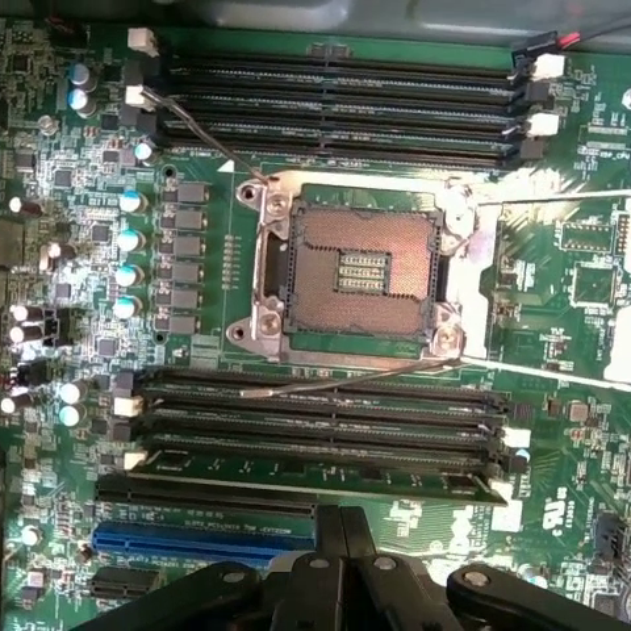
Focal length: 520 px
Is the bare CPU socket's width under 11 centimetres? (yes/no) Yes
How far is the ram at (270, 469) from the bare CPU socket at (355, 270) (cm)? Approximately 8.5 centimetres
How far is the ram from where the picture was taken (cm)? Approximately 19.6 centimetres
